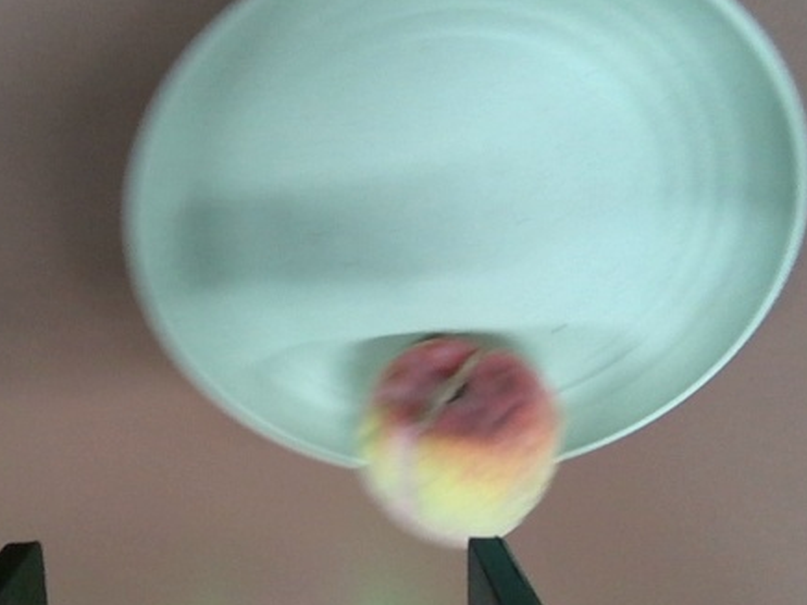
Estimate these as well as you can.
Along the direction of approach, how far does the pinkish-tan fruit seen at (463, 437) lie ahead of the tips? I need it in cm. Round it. 8
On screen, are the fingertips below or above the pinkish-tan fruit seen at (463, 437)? below
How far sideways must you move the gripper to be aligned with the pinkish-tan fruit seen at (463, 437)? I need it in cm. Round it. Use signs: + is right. 7
